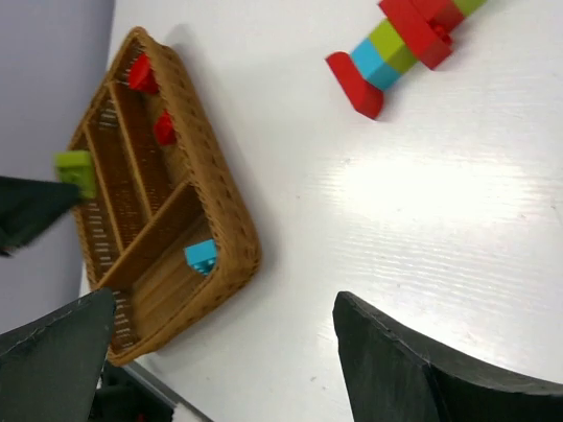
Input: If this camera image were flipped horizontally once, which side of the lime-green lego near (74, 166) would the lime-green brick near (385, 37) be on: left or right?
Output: left
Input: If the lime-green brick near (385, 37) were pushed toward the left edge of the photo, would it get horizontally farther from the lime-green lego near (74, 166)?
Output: no
